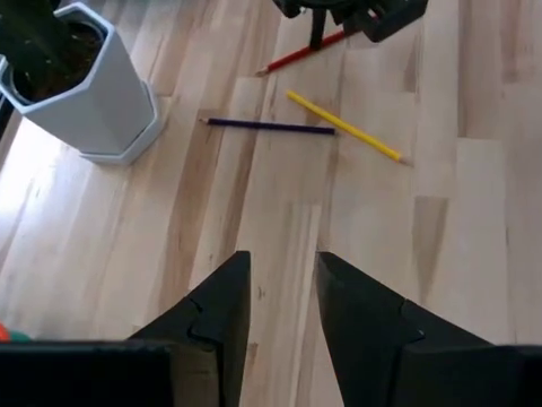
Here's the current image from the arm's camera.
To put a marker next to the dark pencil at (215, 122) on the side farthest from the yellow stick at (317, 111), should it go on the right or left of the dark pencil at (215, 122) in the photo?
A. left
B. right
A.
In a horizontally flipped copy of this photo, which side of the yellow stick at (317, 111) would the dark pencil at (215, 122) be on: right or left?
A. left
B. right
B.
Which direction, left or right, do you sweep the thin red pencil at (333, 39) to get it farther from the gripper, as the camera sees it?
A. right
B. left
A.
